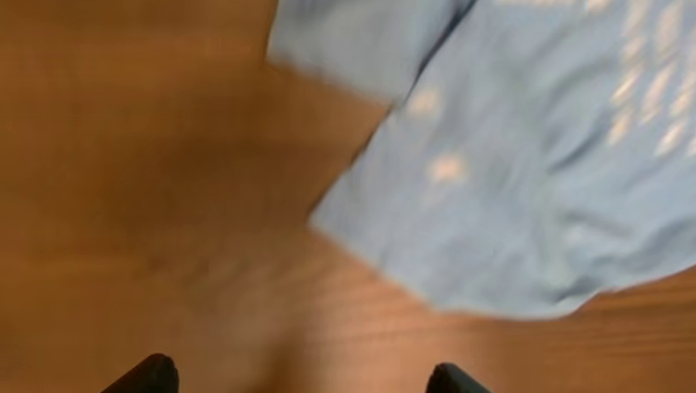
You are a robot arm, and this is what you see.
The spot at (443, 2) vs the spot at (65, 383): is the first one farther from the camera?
no

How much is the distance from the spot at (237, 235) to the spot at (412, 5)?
~19.5 centimeters

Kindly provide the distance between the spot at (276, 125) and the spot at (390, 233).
~11.1 centimeters

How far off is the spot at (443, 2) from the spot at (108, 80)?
~22.4 centimeters

